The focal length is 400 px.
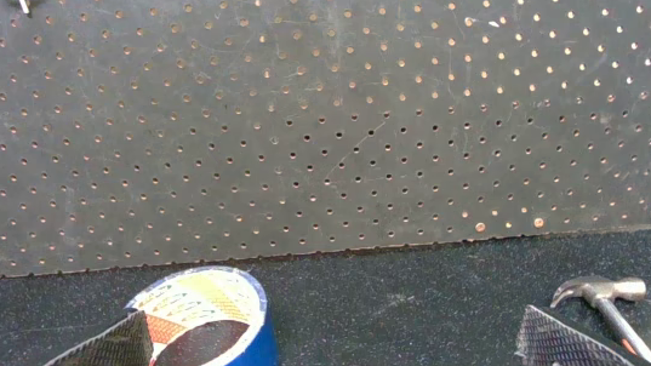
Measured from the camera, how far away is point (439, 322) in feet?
0.906

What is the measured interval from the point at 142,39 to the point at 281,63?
105 millimetres

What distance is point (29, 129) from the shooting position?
0.323 metres

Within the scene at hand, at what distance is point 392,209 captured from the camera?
0.337 m

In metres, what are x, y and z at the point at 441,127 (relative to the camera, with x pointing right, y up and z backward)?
(0.093, 0.044, -0.314)

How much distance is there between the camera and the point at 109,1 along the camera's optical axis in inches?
11.53

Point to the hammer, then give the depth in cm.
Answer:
[604,299], 26.5 cm

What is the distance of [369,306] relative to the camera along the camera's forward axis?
0.971 feet

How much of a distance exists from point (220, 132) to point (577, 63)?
28.1cm

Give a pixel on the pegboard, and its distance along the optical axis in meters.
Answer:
(373, 129), 0.316 meters

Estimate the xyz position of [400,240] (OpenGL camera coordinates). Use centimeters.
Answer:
(6.6, -5.1, -34.6)

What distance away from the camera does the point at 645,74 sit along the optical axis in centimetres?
29.9

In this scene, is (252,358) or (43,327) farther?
(43,327)

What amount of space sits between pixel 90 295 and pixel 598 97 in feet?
1.445

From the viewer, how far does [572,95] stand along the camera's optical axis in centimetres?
30.4

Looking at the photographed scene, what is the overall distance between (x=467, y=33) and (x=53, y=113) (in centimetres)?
32.6

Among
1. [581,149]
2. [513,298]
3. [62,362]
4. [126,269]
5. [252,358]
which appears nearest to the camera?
[62,362]

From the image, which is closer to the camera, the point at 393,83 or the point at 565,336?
the point at 565,336

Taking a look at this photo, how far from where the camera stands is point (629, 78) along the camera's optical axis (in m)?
0.300
